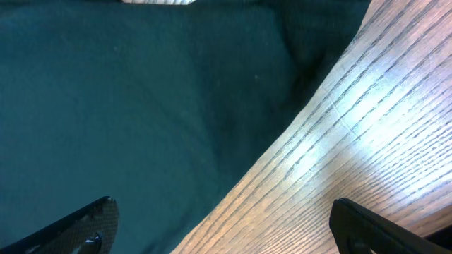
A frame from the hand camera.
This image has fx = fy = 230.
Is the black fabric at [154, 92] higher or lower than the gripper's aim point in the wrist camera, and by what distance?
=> up: 0.8 inches
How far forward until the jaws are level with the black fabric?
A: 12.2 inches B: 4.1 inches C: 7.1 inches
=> B: 4.1 inches
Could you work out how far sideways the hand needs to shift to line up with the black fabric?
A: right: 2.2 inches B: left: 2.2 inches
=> B: left: 2.2 inches
